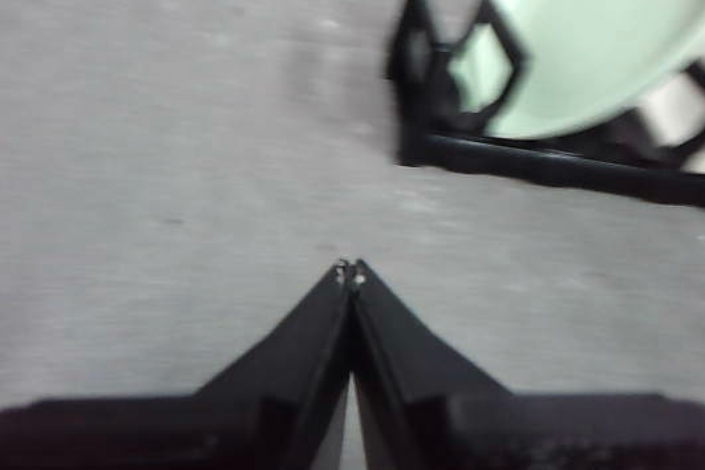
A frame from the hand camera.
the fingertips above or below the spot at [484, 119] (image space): below
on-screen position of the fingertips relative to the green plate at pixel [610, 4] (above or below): below
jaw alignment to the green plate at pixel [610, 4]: right 16.4 cm, then up 2.9 cm
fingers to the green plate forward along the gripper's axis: 27.7 cm
